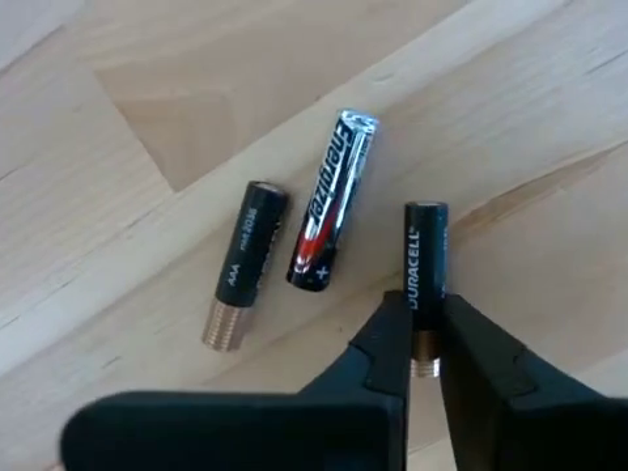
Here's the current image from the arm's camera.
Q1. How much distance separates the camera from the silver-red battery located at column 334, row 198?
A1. Approximately 4 inches.

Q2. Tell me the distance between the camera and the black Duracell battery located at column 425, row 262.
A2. The camera is 4 inches from the black Duracell battery located at column 425, row 262.

